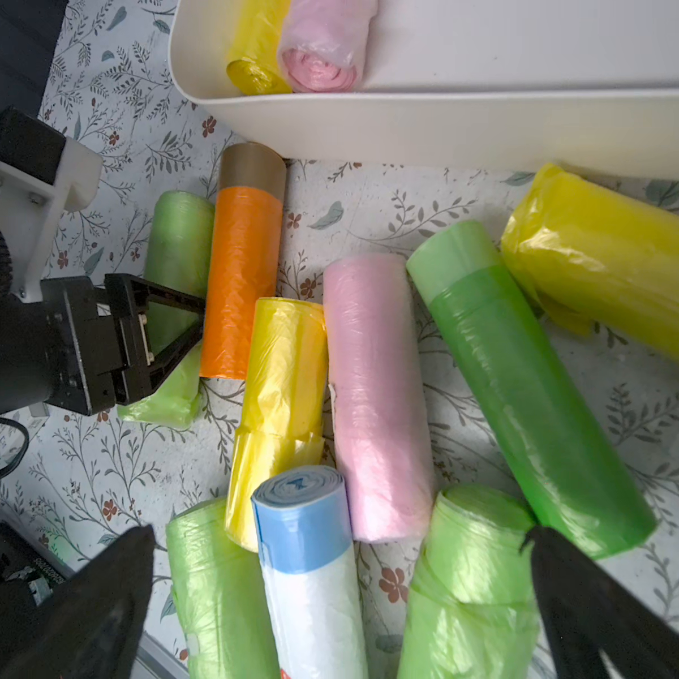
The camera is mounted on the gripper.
> If the green roll seen at (x=571, y=475) stays put, which way does the pink roll seen at (x=375, y=378) go to reach it, right or left?
right
> On screen, must the pink roll seen at (x=375, y=378) move down or up to reach the blue-and-white roll seen at (x=300, y=503)?
down
> To reach the blue-and-white roll seen at (x=300, y=503), which way would the green roll seen at (x=571, y=475) need to slide across the image, right or left?
left
